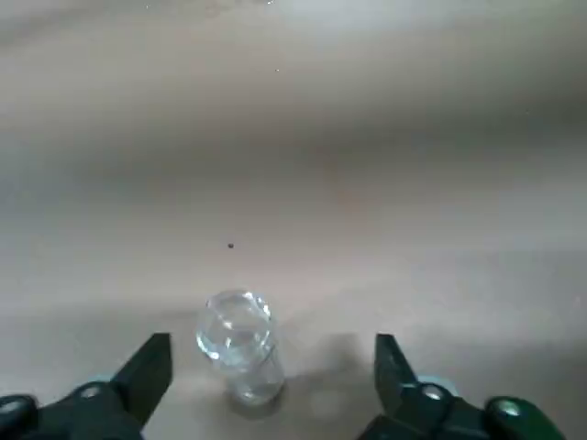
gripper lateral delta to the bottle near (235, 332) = 19 millimetres to the left
